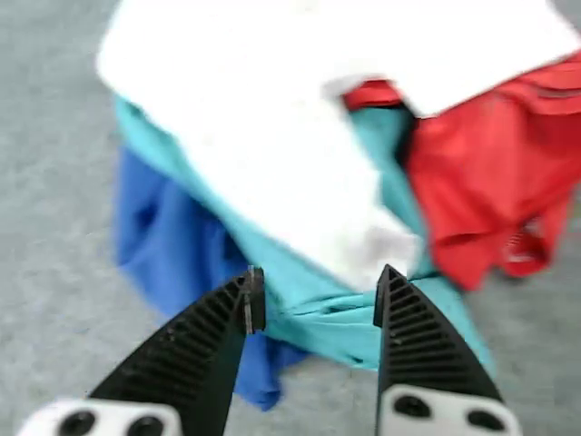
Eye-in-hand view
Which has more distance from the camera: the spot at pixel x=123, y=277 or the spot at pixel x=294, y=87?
the spot at pixel x=123, y=277
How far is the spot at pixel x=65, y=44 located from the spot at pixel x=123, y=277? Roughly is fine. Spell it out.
one hundred fifty-three millimetres
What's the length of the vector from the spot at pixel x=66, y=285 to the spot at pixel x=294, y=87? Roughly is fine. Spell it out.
one hundred ninety-nine millimetres
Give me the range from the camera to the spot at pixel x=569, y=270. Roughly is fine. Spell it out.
two hundred forty-nine millimetres
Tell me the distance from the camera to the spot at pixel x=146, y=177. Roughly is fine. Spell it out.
two hundred fifty-two millimetres
